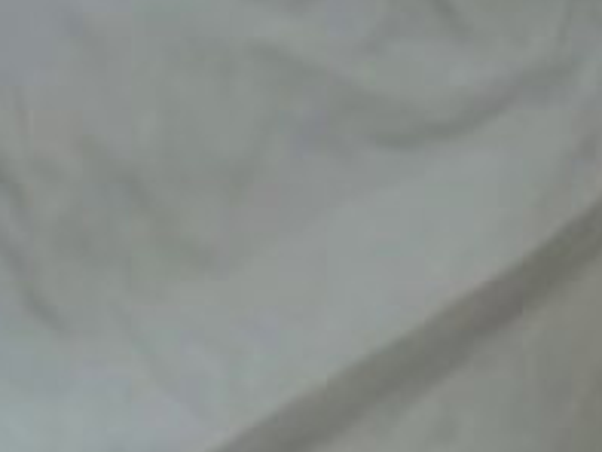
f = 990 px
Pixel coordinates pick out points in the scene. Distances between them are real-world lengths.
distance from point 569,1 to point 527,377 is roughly 9.8 centimeters
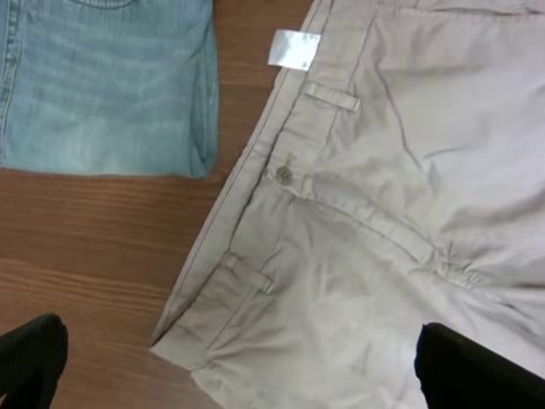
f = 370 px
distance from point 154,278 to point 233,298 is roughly 8.2 centimeters
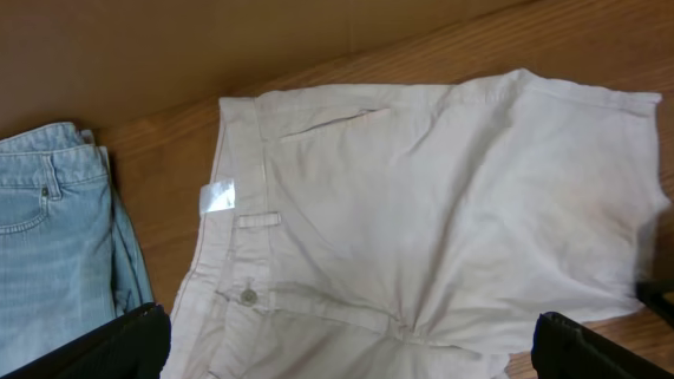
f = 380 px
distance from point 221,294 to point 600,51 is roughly 54.0 centimeters
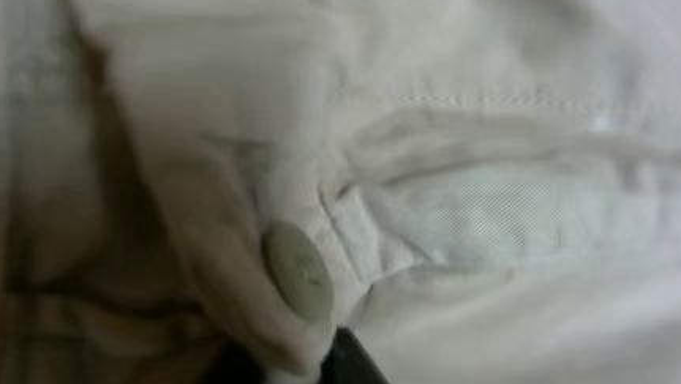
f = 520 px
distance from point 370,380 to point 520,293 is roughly 6.4 centimeters
